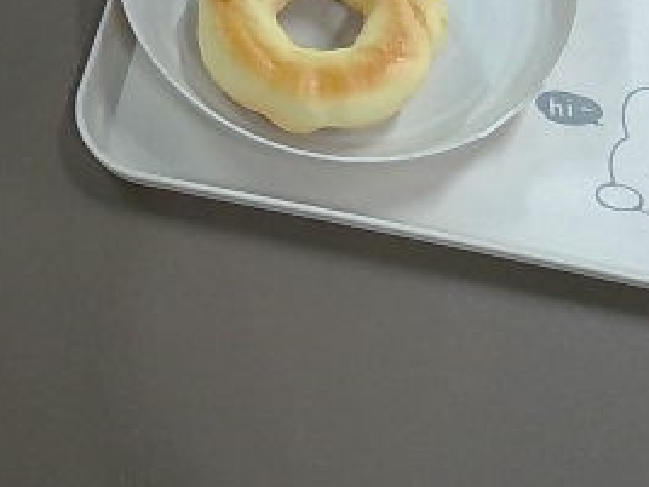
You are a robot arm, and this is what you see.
Input: So how far away from us is the spot at pixel 383,182 in this picture, in cm? Round it.
Output: It's 46 cm away.
Input: Determine the distance from the spot at pixel 383,182 to the spot at pixel 105,267. (in cm) Round it.
Output: I'd say 12 cm.
Input: Tell me the distance between the camera and the spot at pixel 270,410. (in cm) Round it.
Output: Roughly 42 cm from the viewpoint.
Input: Estimate the distance from the camera to the spot at pixel 131,277. (in cm) Round it.
Output: Roughly 44 cm from the viewpoint.
Input: I'd like to know the distance between the spot at pixel 131,277 and the spot at pixel 277,212. (in cm) Round it.
Output: Close to 6 cm.
